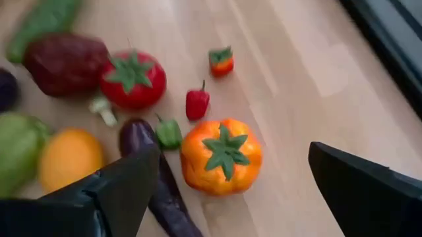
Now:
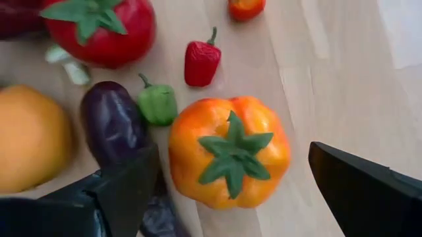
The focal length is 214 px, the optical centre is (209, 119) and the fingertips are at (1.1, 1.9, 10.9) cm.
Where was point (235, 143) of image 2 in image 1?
[225, 143]
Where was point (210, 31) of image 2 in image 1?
[201, 83]
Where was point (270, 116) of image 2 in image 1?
[244, 126]
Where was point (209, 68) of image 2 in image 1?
[202, 105]
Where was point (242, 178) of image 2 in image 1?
[232, 165]
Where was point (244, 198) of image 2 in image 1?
[235, 180]
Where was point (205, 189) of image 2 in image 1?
[209, 175]
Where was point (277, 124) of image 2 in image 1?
[251, 133]
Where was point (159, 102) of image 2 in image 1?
[170, 130]
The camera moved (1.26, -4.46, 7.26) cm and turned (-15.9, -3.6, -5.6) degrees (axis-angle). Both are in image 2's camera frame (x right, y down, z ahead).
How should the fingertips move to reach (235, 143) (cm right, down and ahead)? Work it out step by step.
In image 1: (225, 143)
Lens distortion: small
Without the rotation = (225, 143) rotated by (15.9, 3.6, 5.6) degrees = (239, 85)
Disparity in y = 85 - 143 = -58 px
Pixels from centre = 85 - 119 = -34 px
Depth = (focal length * move down - pixels from centre * move ahead) / disparity = (214 * (-4.46) - (-34) * 7.26) / (-58) = (-954.44 - (-246.84)) / (-58) = -707.6 / (-58) = 12.2 cm
Right of the camera = (x - centre x) * depth / focal length = (235 - 209) * 12.2 / 214 = 1.5 cm
Down from the camera = (y - centre y) * depth / focal length = (143 - 119) * 12.2 / 214 = 1.4 cm
Offset = (right, down, depth) - fingertips = (1.5, 1.4, 12.2) - (1.1, 1.9, 10.9) = (0.4, -0.5, 1.3) cm
Is that point where the fingertips would close? maybe
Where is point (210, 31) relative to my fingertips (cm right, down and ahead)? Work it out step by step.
In image 1: (201, 83)
Lens distortion: small, but the parallax is too slight for a reliable depth
Estimated depth: about 18.8 cm
Right of the camera = (x - centre x) * depth / focal length = (210 - 209) * 18.8 / 214 = 0.1 cm
Down from the camera = (y - centre y) * depth / focal length = (31 - 119) * 18.8 / 214 = -7.7 cm
Offset = (right, down, depth) - fingertips = (0.1, -7.7, 18.8) - (1.1, 1.9, 10.9) = (-1.0, -9.6, 7.9) cm
Is that point where the fingertips would close? no
